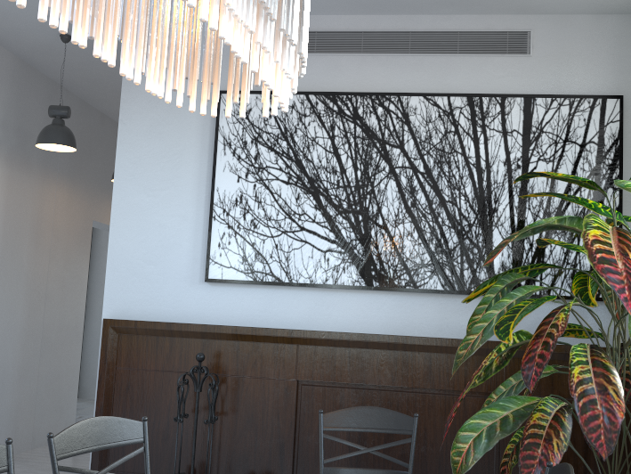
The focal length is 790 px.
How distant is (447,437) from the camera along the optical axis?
486cm

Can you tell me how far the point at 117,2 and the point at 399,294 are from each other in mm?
3880

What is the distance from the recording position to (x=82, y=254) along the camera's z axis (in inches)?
311

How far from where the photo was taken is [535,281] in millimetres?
4844

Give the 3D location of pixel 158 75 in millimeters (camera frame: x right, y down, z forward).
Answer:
(-287, -296, 1436)

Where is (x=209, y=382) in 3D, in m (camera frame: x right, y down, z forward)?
(-0.68, 0.93, 5.05)

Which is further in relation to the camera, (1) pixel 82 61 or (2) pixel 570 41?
(1) pixel 82 61

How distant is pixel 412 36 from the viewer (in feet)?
16.9

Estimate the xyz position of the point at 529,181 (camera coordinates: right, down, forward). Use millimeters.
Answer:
(1330, -347, 4913)

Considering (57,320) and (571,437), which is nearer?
(571,437)

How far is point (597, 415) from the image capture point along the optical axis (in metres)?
3.16

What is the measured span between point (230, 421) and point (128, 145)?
196 cm

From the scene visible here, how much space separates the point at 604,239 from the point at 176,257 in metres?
2.92

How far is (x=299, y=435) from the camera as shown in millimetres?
4983

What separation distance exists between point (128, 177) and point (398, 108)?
186cm

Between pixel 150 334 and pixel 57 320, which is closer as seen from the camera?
pixel 150 334

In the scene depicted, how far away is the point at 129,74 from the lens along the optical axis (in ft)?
4.36

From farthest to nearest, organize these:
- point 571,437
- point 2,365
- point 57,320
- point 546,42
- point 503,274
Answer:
point 57,320, point 2,365, point 546,42, point 571,437, point 503,274

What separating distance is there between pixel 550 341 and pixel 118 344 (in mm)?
2920

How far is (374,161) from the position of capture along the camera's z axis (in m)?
5.06

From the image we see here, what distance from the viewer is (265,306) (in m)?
5.09

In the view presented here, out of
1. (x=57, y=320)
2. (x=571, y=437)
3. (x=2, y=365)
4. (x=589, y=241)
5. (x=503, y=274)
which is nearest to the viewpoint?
(x=589, y=241)

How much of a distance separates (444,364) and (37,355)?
396 cm
